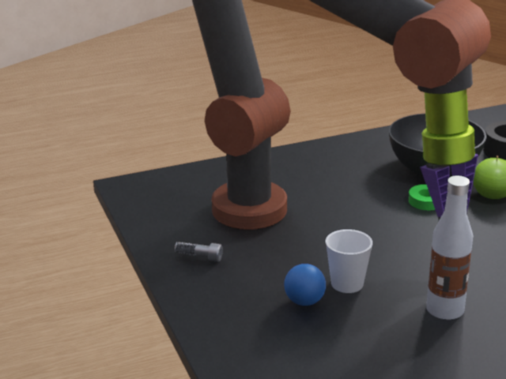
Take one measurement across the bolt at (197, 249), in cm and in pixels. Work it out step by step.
True size ≈ 8.6 cm
Edges: (174, 246), (221, 253)
Size in the image = √((221 − 174)² + (253 − 246)²) = 48 px
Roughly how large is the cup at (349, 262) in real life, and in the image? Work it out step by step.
True size ≈ 10.4 cm
Edges: (349, 230), (349, 292)
Size in the image = 292 − 230 = 62 px
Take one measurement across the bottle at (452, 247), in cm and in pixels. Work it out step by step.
True size ≈ 5.9 cm
Edges: (431, 245), (471, 249)
Size in the image = √((471 − 431)² + (249 − 245)²) = 40 px
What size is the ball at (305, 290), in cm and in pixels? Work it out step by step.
True size ≈ 6.5 cm
Edges: (305, 264), (305, 305)
Size in the image = 305 − 264 = 41 px
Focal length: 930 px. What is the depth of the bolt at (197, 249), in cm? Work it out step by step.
Distance from the camera = focal length × true size / size in the image = 930 × 8.6 / 48 = 166.6 cm
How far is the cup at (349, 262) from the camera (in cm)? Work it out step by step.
Distance from the camera = focal length × true size / size in the image = 930 × 10.4 / 62 = 156.0 cm
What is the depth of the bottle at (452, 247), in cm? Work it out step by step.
Distance from the camera = focal length × true size / size in the image = 930 × 5.9 / 40 = 137.2 cm
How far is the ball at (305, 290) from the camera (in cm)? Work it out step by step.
Distance from the camera = focal length × true size / size in the image = 930 × 6.5 / 41 = 147.4 cm
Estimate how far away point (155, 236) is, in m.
1.690
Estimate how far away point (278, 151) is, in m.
1.993
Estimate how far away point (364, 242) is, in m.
1.530
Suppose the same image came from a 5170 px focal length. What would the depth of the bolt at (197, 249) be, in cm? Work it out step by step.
Distance from the camera = focal length × true size / size in the image = 5170 × 8.6 / 48 = 926.3 cm
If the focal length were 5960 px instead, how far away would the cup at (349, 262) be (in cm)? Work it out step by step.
Distance from the camera = focal length × true size / size in the image = 5960 × 10.4 / 62 = 999.7 cm
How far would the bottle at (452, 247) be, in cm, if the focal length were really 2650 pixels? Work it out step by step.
Distance from the camera = focal length × true size / size in the image = 2650 × 5.9 / 40 = 390.9 cm
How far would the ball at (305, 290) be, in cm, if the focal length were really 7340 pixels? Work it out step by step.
Distance from the camera = focal length × true size / size in the image = 7340 × 6.5 / 41 = 1163.7 cm
